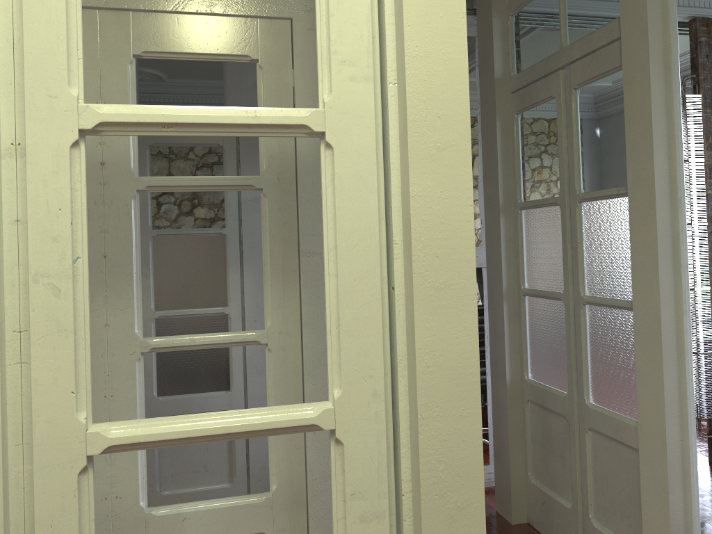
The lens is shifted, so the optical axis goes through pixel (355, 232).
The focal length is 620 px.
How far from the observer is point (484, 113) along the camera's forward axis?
3254mm

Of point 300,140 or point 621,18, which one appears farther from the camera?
point 621,18

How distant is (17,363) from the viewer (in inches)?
32.4

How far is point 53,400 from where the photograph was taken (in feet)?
2.66

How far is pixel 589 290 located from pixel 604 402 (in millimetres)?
457

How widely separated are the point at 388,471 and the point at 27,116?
0.72 metres

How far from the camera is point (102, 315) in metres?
1.63

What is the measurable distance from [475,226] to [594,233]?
13.6 ft

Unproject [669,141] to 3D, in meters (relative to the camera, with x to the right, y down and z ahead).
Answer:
(1.05, -0.31, 2.06)

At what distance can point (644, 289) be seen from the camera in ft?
6.92

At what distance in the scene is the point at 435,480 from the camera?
2.93ft

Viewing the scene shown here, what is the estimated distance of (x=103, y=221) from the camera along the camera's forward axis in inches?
64.3

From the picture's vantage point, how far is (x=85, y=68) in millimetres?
1633

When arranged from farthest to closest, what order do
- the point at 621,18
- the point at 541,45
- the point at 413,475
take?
the point at 541,45 → the point at 621,18 → the point at 413,475

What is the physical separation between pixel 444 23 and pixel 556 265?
2097 millimetres

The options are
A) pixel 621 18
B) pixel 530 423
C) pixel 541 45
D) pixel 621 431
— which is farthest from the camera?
pixel 530 423

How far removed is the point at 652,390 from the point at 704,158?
2314mm

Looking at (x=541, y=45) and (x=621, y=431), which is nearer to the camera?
(x=621, y=431)

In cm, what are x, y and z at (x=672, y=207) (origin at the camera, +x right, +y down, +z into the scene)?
(106, -8, 206)

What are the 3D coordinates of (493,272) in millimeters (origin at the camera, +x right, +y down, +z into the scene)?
(716, 207, 3212)

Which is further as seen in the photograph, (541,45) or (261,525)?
(541,45)

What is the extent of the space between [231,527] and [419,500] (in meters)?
1.00

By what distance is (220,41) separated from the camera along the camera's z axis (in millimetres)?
1720
